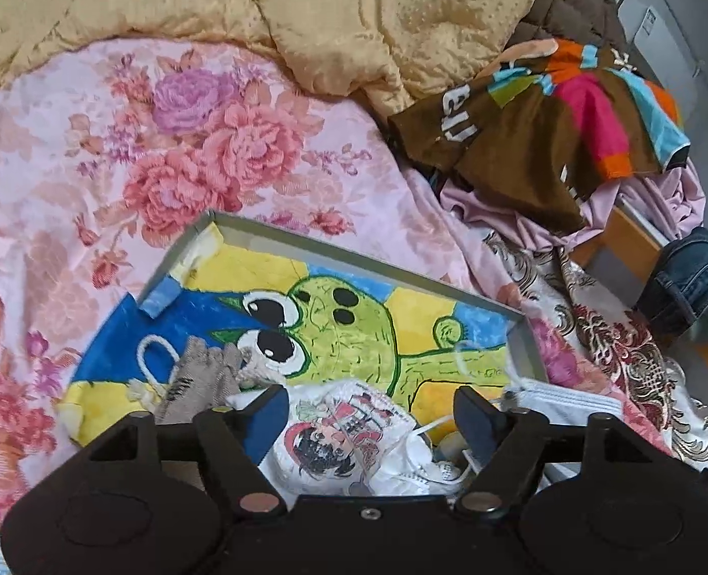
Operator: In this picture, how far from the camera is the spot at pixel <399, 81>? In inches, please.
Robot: Approximately 20.9 inches.
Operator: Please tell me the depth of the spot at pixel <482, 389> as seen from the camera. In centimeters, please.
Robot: Approximately 33.6 centimeters.
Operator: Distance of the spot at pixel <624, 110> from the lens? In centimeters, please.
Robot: Approximately 42.3 centimeters.
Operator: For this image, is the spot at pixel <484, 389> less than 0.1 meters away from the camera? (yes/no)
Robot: No.
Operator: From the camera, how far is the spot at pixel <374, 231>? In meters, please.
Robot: Approximately 0.473 meters.
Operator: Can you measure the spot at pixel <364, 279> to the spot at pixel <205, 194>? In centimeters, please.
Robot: Approximately 21.6 centimeters.
